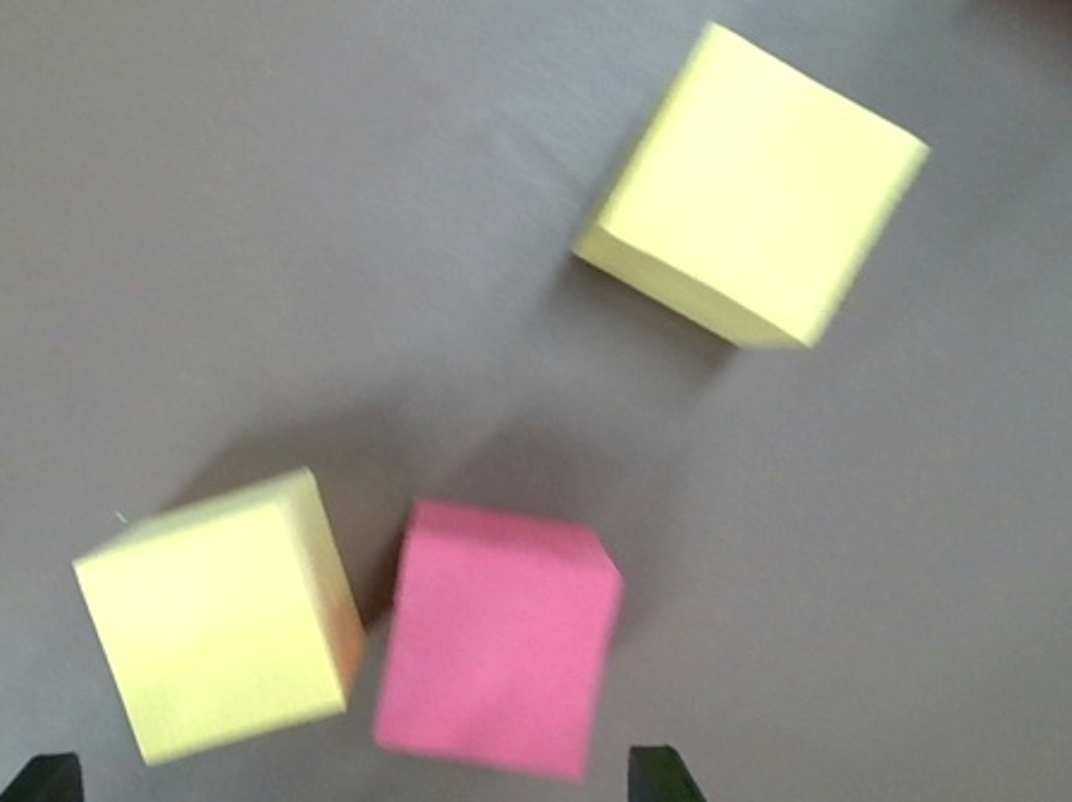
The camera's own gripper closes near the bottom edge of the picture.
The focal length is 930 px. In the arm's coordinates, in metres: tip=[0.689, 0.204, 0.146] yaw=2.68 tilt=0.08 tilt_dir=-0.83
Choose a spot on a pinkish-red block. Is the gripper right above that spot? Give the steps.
Pinkish-red block: pixel (504, 605)
Spot straight below the gripper: (401, 614)
Offset right in the image ≈ 0.029 m
Offset up in the image ≈ 0.002 m
Image right, in the arm's axes = (cos(yaw), sin(yaw)) = (cos(2.68), sin(2.68)) = (-0.895, 0.445)
Image up, in the arm's axes = (-sin(yaw), cos(yaw)) = (-0.445, -0.895)
Move = offset right × image right + offset up × image up = 0.029 × (-0.895, 0.445) + 0.002 × (-0.445, -0.895) = (-0.027, 0.011) m
Target = tip + move = (0.689, 0.204) + (-0.027, 0.011) = (0.662, 0.215) m
Distance to move = √((-0.027)² + 0.011²) = 0.029 m
Lined up (within 0.02 m)? 0.029 ≥ 0.02, so no
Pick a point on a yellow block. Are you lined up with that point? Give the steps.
Yellow block: pixel (755, 196)
Spot straight below the gripper: (401, 614)
Offset right in the image ≈ 0.094 m
Offset up in the image ≈ 0.110 m
Image right, in the arm's axes = (cos(yaw), sin(yaw)) = (cos(2.68), sin(2.68)) = (-0.895, 0.445)
Image up, in the arm's axes = (-sin(yaw), cos(yaw)) = (-0.445, -0.895)
Move = offset right × image right + offset up × image up = 0.094 × (-0.895, 0.445) + 0.110 × (-0.445, -0.895) = (-0.133, -0.057) m
Target = tip + move = (0.689, 0.204) + (-0.133, -0.057) = (0.556, 0.147) m
Distance to move = √((-0.133)² + (-0.057)²) = 0.145 m
Lined up (within 0.02 m)? 0.145 ≥ 0.02, so no
